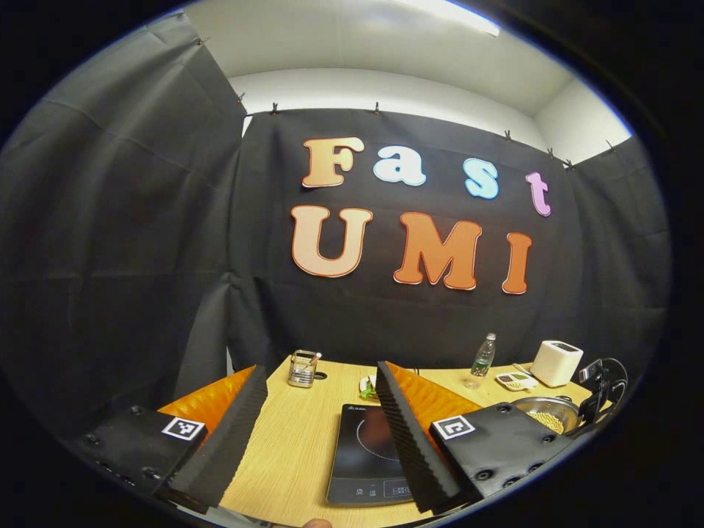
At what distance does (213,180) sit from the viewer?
789mm

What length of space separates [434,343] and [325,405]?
557mm

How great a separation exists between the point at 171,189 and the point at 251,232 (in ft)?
1.429

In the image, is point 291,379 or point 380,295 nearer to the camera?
point 291,379

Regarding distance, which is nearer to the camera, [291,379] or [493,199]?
[291,379]

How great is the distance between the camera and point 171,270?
0.595m

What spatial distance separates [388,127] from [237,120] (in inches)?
30.04

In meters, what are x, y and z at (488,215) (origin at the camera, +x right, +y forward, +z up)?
(0.617, 0.903, 0.240)

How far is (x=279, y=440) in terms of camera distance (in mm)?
333

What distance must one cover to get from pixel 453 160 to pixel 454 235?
1.364 ft

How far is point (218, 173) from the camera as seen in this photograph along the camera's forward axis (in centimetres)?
81.6

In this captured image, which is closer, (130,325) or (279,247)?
(130,325)

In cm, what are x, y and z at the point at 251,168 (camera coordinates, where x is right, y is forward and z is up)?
(-46.2, 96.4, 52.8)

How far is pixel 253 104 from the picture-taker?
1.082 m

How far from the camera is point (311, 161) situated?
97.1cm

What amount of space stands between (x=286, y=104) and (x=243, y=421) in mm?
1568

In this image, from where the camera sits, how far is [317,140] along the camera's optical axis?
0.981 m

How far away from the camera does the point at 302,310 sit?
920 mm

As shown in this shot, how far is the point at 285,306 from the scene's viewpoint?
3.032ft

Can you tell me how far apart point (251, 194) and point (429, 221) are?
788mm

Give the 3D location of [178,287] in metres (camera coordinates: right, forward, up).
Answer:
(-0.583, 0.635, -0.092)
